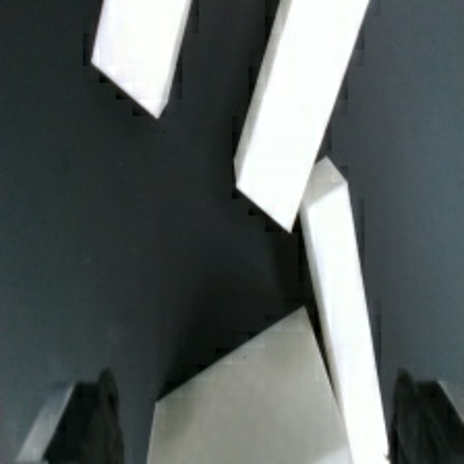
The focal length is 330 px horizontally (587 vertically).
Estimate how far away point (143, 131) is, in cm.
17.9
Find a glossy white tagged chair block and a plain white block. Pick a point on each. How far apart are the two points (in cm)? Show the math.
Glossy white tagged chair block: pixel (272, 400), depth ≈ 16.7 cm
Plain white block: pixel (328, 224), depth ≈ 16.1 cm
Difference in the image plane ≈ 5.7 cm
Depth difference = 16.7 - 16.1 = 0.6 cm
Distance = sqrt(difference in the image plane^2 + depth difference^2) = sqrt(5.7^2 + 0.6^2) = 5.7 cm
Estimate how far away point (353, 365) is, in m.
0.177
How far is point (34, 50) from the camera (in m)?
0.168
